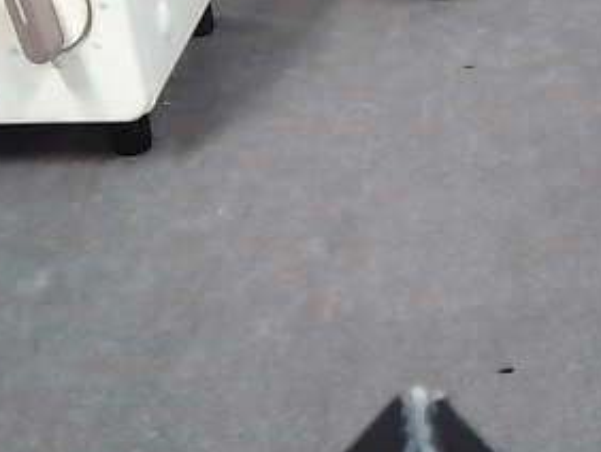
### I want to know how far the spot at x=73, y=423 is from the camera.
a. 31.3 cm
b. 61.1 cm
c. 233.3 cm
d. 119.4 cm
a

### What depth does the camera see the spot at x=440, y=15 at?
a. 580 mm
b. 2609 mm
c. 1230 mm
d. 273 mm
a

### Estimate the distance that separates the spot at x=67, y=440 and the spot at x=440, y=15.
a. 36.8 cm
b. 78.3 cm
a

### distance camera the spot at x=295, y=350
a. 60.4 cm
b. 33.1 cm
b

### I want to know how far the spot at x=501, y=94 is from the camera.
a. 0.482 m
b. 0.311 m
a

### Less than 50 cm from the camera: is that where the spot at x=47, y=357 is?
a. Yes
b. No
a

